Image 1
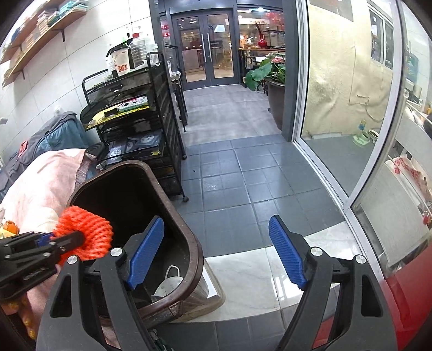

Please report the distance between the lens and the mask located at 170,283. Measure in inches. 15.3
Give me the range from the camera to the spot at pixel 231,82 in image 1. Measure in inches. 148.6
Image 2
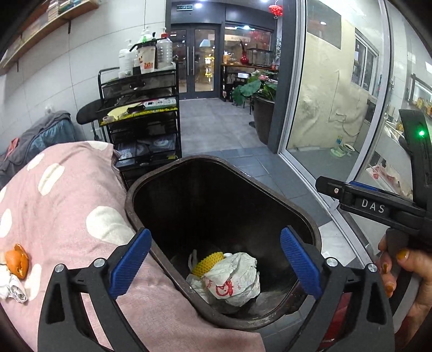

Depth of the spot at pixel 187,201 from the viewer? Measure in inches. 15.1
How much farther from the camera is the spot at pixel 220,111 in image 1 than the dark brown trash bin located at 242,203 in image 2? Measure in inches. 85.0
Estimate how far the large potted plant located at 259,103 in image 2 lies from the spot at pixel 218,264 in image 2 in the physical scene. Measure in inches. 71.6
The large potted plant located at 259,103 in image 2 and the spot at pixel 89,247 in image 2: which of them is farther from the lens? large potted plant located at 259,103 in image 2
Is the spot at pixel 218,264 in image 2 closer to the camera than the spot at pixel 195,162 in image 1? yes
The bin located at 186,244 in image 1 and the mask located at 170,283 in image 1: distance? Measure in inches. 11.7
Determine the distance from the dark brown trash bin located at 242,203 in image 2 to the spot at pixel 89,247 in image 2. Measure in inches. 11.1
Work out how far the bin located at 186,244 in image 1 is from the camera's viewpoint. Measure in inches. 7.9
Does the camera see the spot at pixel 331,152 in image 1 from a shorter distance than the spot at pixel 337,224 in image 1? no
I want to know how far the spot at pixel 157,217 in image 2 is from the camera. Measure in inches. 13.2
